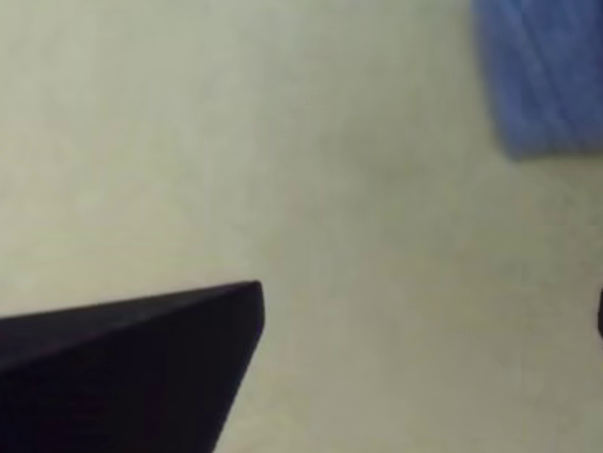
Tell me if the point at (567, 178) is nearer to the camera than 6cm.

No.

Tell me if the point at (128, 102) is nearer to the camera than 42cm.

Yes.

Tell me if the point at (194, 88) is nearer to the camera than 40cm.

Yes.

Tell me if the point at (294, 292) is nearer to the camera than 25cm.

Yes.

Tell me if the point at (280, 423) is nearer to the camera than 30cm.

Yes.

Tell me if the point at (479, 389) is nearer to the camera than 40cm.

Yes.

